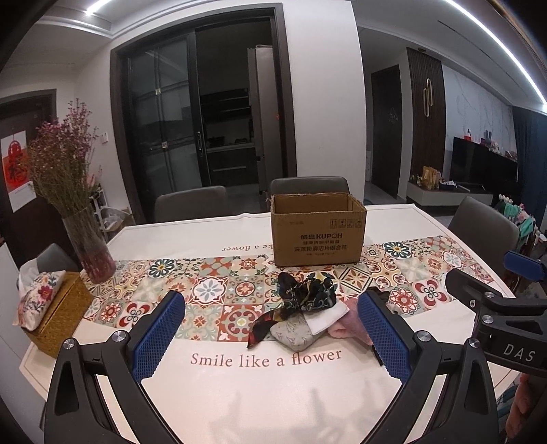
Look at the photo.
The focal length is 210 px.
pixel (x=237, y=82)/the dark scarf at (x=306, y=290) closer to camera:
dark scarf at (x=306, y=290)
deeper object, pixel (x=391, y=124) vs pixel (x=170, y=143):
pixel (x=391, y=124)
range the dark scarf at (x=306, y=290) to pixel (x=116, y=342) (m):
0.35
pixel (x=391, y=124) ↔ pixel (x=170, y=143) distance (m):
3.07
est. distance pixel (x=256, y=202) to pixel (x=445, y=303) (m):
2.77
